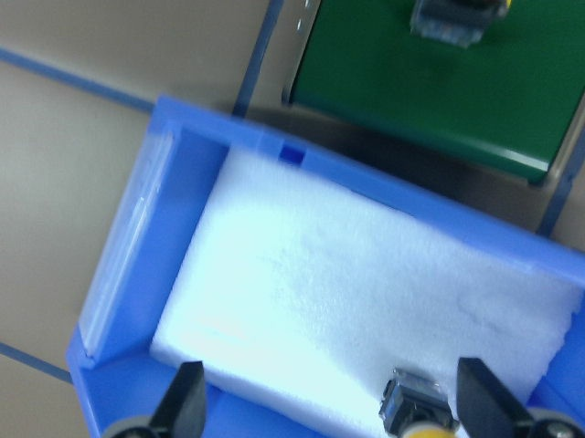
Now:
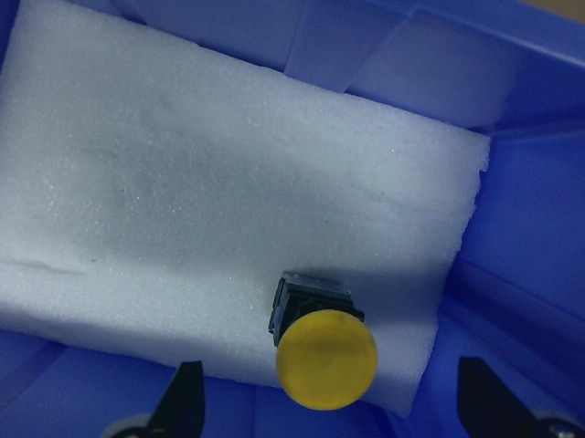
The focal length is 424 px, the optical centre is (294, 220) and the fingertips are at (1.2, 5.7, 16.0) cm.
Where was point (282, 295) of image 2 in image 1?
[395, 391]
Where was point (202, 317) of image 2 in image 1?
[327, 389]
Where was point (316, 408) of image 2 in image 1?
out of view
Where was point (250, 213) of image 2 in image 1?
[374, 320]
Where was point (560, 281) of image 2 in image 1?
out of view
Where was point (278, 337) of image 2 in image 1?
[390, 426]
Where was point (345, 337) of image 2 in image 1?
out of view
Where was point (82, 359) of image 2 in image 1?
[233, 402]
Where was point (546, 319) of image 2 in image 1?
out of view
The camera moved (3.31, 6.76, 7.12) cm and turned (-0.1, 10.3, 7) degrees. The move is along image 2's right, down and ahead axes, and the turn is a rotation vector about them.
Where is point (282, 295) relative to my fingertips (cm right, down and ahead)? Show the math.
Same point in image 1: (395, 391)
Lens distortion: small
Corrected for the turn = (395, 391) rotated by (0.1, -10.3, -7) degrees = (336, 376)
Parallax in y = 376 − 295 = 81 px
Pixels from centre = 376 − 220 = 156 px
Depth = (focal length × move down − pixels from centre × move ahead) ÷ parallax = (424 × 6.76 − 156 × 7.12) ÷ 81 = (2866.24 − 1110.72) ÷ 81 = 1755.52 ÷ 81 = 21.7 cm
Right of the camera = (x − centre x) × depth ÷ focal length = (282 − 294) × 21.7 ÷ 424 = -0.6 cm
Down from the camera = (y − centre y) × depth ÷ focal length = (295 − 220) × 21.7 ÷ 424 = 3.8 cm
From the fingertips = (right, down, depth) − fingertips = (-0.6, 3.8, 21.7) − (1.2, 5.7, 16.0) = (-1.8, -1.9, 5.7) cm
Would the fingertips close on that exact spot? no
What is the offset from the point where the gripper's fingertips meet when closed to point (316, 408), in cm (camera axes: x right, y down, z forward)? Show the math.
Same point in image 1: out of view, so can't triangulate
Estimated depth ≈ 15.9 cm
Right of the camera = (x − centre x) × depth ÷ focal length = (316 − 294) × 15.9 ÷ 424 = 0.8 cm
Down from the camera = (y − centre y) × depth ÷ focal length = (408 − 220) × 15.9 ÷ 424 = 7.1 cm
From the fingertips = (right, down, depth) − fingertips = (0.8, 7.1, 15.9) − (1.2, 5.7, 16.0) = (-0.4, 1.4, -0.1) cm
Would the fingertips close on that exact spot? maybe
